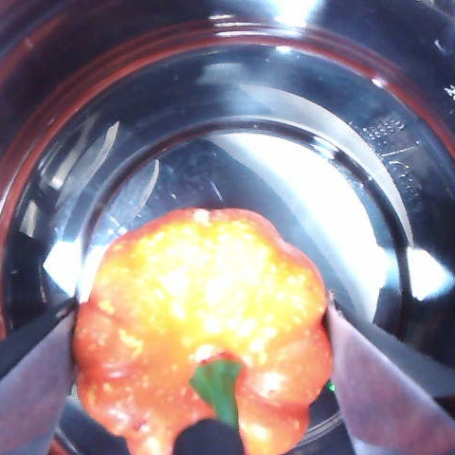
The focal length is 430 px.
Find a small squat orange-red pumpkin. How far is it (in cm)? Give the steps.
Pixel: (204, 314)
Edge pixels: (76, 331), (326, 331)
Span in the image = 326 - 76 = 250 px
True span ≈ 6.7 cm
Depth = focal length × true span / span in the image = 430 × 6.7 / 250 = 11.5 cm
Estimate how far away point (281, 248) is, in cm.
11.4
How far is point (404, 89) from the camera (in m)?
0.145
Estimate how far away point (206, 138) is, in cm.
18.5
